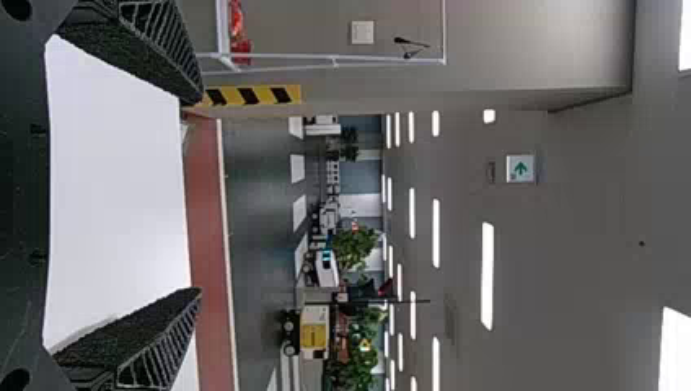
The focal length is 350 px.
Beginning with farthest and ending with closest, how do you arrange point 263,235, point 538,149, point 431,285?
point 431,285 → point 263,235 → point 538,149

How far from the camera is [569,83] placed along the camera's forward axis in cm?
198.3

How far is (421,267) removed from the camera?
317.15 inches

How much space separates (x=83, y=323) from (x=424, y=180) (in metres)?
7.424

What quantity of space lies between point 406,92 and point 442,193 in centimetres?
440.2

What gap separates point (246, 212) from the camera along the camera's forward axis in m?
3.733

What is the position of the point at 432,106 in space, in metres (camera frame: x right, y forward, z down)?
(0.622, 2.522, -0.625)

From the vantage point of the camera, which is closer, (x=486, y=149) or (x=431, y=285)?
(x=486, y=149)

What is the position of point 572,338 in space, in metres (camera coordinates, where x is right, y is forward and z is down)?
(1.678, 2.581, 1.066)

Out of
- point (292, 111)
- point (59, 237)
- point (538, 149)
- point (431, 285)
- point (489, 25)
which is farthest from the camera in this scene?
point (431, 285)

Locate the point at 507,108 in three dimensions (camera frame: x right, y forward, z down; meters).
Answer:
(1.206, 2.617, -0.639)

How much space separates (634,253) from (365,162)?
945.0 cm

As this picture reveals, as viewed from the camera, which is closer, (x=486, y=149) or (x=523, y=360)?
(x=523, y=360)

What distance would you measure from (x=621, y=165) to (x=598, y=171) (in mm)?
196

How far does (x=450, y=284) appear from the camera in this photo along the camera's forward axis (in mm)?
5760

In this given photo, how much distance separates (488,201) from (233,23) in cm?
339.2

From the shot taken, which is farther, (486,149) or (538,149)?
(486,149)

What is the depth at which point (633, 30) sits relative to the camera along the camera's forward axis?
1956 millimetres

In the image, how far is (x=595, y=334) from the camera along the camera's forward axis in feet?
7.657

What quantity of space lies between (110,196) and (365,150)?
1107.8 cm

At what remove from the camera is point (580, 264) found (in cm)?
246.4

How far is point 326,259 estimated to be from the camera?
7.594 m

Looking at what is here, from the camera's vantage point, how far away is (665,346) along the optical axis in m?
1.788
